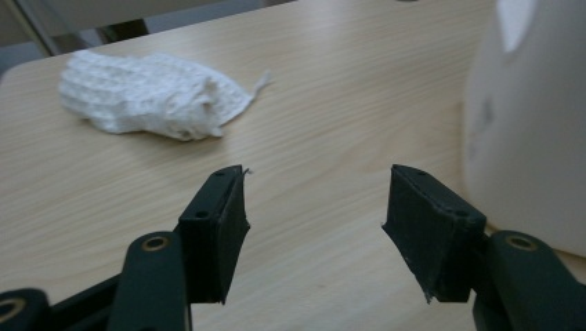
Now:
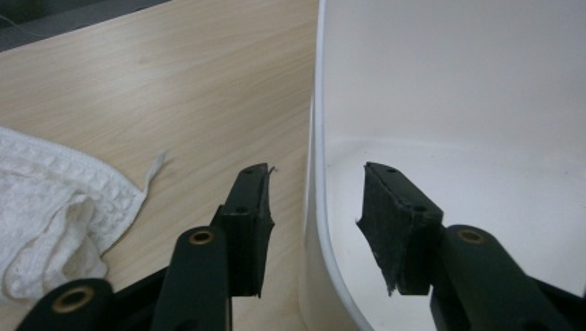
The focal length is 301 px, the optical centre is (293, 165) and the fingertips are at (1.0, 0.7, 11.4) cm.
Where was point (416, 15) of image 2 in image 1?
out of view
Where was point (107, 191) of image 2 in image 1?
[226, 89]
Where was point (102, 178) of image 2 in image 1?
[223, 82]
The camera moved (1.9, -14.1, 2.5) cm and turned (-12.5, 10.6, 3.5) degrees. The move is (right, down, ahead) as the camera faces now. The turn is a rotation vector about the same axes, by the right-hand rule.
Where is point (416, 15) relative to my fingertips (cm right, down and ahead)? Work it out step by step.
In image 1: out of view, so can't triangulate
Depth by eye ≈ 21.3 cm
Right of the camera = (x − centre x) × depth ÷ focal length = (416 − 293) × 21.3 ÷ 301 = 8.7 cm
Down from the camera = (y − centre y) × depth ÷ focal length = (15 − 165) × 21.3 ÷ 301 = -10.6 cm
From the fingertips = (right, down, depth) − fingertips = (8.7, -10.6, 21.3) − (1.0, 0.7, 11.4) = (7.7, -11.3, 9.9) cm
Between the fingers? no
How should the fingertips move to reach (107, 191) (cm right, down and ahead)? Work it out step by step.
In image 1: (226, 89)
Lens distortion: small
Without the rotation = (226, 89) rotated by (12.5, -10.6, -3.5) degrees = (148, 13)
Parallax in y = 13 − 191 = -178 px
Pixels from centre = 13 − 165 = -152 px
Depth = (focal length × move down − pixels from centre × move ahead) ÷ parallax = (301 × (-14.1) − (-152) × 2.5) ÷ (-178) = (-4244.1 − (-380)) ÷ (-178) = -3864.1 ÷ (-178) = 21.7 cm
Right of the camera = (x − centre x) × depth ÷ focal length = (107 − 293) × 21.7 ÷ 301 = -13.4 cm
Down from the camera = (y − centre y) × depth ÷ focal length = (191 − 165) × 21.7 ÷ 301 = 1.9 cm
From the fingertips = (right, down, depth) − fingertips = (-13.4, 1.9, 21.7) − (1.0, 0.7, 11.4) = (-14.4, 1.2, 10.3) cm
Between the fingers? no
